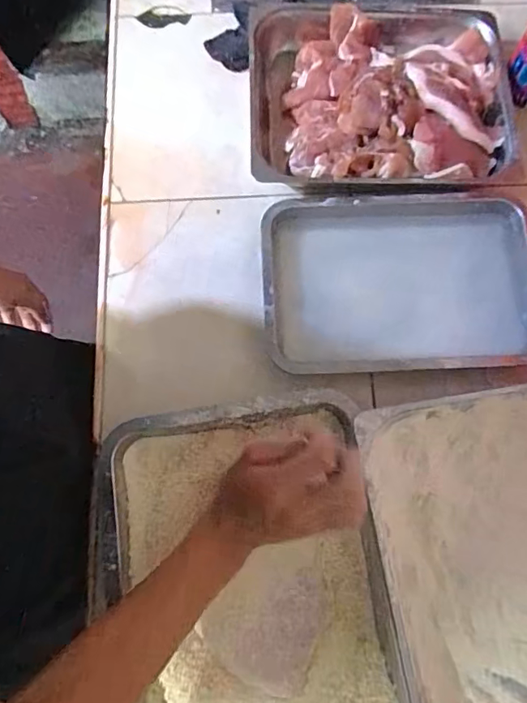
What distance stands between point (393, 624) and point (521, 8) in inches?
33.22

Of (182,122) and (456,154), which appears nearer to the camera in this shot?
(456,154)

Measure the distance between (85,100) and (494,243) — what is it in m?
1.467

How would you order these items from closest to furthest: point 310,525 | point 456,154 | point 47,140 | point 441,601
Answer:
1. point 310,525
2. point 441,601
3. point 456,154
4. point 47,140

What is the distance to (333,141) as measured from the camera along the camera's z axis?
1.863 feet

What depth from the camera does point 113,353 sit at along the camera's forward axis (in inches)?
22.48

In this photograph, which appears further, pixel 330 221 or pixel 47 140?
pixel 47 140

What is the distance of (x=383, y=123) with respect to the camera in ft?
1.793

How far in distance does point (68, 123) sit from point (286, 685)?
5.748 ft

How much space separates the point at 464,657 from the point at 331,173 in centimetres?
50.4

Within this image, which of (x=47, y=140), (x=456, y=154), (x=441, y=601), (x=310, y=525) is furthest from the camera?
(x=47, y=140)

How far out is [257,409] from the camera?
1.584ft

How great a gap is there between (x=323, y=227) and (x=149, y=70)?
14.07 inches

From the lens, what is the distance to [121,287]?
57.4 centimetres

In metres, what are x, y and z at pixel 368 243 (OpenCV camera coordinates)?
(0.124, -0.127, 0.567)

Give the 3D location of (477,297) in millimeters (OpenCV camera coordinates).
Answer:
(243, -61, 545)

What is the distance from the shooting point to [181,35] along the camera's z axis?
68.5cm

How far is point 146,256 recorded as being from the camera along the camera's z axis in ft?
1.939

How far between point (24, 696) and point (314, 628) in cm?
25.3

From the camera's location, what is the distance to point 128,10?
69.2 cm

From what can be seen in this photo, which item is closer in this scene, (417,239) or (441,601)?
(441,601)

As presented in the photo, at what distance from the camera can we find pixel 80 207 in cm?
164.4

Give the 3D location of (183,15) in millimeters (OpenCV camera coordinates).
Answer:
(-112, -473, 693)
